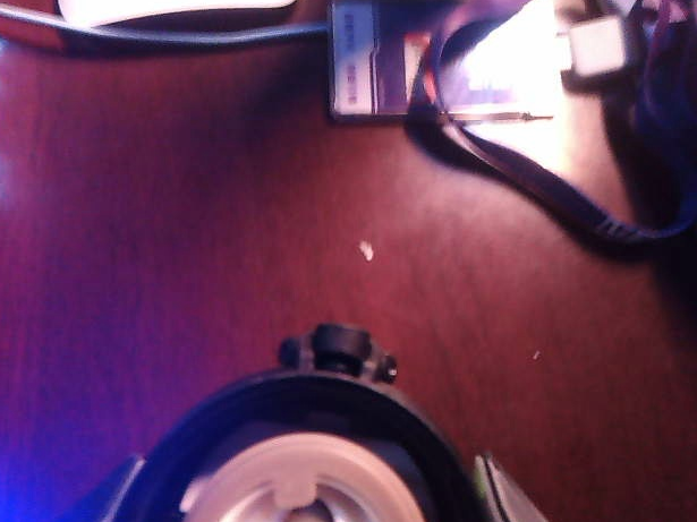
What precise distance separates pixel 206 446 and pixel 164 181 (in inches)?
6.45

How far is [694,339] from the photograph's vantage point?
0.704ft

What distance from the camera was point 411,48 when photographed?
24.0cm

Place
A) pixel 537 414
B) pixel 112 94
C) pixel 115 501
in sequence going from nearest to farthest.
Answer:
1. pixel 115 501
2. pixel 537 414
3. pixel 112 94

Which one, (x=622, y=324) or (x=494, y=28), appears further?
(x=494, y=28)

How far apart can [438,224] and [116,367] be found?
0.145 meters

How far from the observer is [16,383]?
0.677ft

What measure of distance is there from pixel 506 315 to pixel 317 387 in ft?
0.482

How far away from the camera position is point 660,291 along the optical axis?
21.9 cm

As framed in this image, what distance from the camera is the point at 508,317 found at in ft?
0.708

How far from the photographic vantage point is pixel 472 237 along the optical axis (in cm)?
22.4

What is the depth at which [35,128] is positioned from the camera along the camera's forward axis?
0.233m

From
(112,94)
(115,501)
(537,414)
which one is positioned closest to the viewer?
(115,501)

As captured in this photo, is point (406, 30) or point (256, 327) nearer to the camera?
point (256, 327)

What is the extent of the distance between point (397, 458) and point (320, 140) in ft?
0.561

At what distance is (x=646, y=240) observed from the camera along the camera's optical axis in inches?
8.70

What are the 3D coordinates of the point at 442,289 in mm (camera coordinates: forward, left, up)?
(219, -40, -12)

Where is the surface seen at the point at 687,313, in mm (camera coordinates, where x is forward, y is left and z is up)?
(217, -144, -22)

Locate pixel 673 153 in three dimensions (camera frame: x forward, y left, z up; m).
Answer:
(0.225, -0.143, 0.047)

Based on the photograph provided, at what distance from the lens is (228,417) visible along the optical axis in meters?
0.088

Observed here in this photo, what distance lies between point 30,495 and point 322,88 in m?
0.205

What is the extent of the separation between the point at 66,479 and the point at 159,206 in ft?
0.370

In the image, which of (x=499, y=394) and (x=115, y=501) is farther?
(x=499, y=394)
